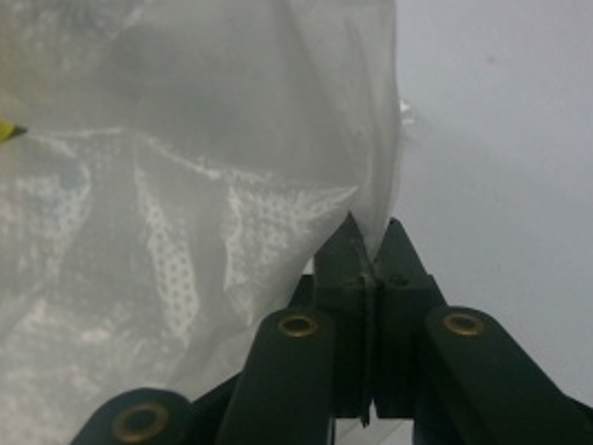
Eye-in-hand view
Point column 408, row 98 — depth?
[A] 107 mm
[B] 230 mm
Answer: B
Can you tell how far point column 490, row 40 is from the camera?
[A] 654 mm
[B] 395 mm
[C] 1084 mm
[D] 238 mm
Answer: D
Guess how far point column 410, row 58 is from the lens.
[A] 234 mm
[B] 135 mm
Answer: A
